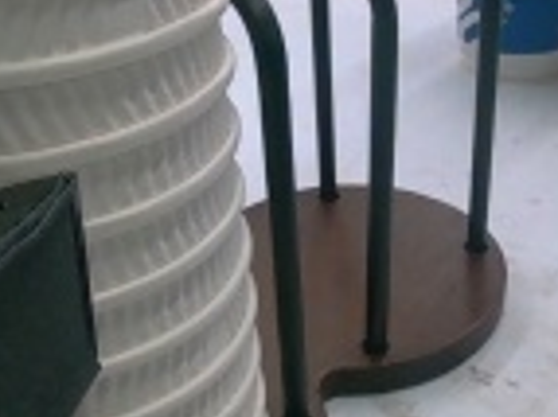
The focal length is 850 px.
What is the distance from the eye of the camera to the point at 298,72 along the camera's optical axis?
0.477m

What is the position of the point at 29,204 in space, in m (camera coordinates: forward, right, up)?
(0.094, -0.027, 0.000)

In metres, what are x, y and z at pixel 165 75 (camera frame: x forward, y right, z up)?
(0.145, -0.019, 0.022)

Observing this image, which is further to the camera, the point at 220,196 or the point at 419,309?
the point at 419,309

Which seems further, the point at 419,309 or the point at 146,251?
the point at 419,309

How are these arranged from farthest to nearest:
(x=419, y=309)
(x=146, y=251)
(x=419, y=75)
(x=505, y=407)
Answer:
(x=419, y=75), (x=419, y=309), (x=505, y=407), (x=146, y=251)

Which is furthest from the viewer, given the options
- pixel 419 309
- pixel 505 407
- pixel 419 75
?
pixel 419 75

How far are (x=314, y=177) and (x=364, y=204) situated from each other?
49 mm

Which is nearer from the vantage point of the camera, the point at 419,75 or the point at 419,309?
the point at 419,309

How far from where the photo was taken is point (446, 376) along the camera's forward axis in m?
0.257

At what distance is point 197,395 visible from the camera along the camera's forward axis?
17.7cm

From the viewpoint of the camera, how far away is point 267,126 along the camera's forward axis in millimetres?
184

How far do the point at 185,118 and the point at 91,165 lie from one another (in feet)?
0.061

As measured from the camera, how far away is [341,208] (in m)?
0.325

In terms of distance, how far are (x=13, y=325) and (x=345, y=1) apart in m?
0.533

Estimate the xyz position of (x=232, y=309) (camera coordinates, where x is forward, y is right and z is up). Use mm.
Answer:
(182, -10, -22)

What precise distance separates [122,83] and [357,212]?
0.631 feet

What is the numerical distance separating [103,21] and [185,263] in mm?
49

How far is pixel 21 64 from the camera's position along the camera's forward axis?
130 millimetres

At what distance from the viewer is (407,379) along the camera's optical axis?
251 millimetres

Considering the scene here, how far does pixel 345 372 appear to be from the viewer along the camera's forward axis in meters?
0.248

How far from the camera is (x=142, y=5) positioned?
137 mm

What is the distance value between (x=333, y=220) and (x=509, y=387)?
97 mm
